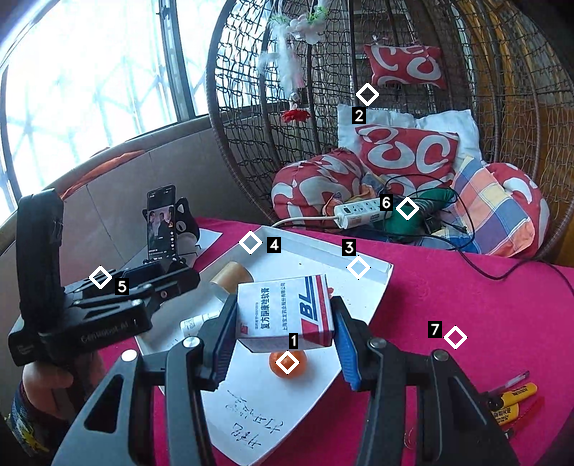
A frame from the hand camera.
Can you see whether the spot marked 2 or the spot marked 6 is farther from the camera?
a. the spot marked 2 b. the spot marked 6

a

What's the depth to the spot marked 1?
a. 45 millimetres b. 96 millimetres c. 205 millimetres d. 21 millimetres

c

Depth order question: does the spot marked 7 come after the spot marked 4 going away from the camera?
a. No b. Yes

a

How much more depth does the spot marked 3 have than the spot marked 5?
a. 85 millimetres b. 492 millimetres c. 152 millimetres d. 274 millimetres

c

